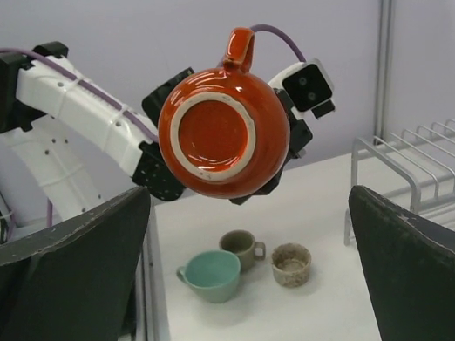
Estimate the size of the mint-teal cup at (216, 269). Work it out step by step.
Physical size ≈ 8.8 cm
Edges: (195, 293), (231, 253)
Apparent size = √((231 - 195)² + (293 - 253)²) = 54 px
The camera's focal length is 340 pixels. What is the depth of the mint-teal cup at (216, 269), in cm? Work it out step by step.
Depth = focal length · physical size / apparent size = 340 · 8.8 / 54 = 55.4 cm
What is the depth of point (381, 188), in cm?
80.5
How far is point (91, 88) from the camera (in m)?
0.427
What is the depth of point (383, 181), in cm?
83.2
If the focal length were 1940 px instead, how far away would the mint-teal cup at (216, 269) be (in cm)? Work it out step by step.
Depth = focal length · physical size / apparent size = 1940 · 8.8 / 54 = 316.1 cm
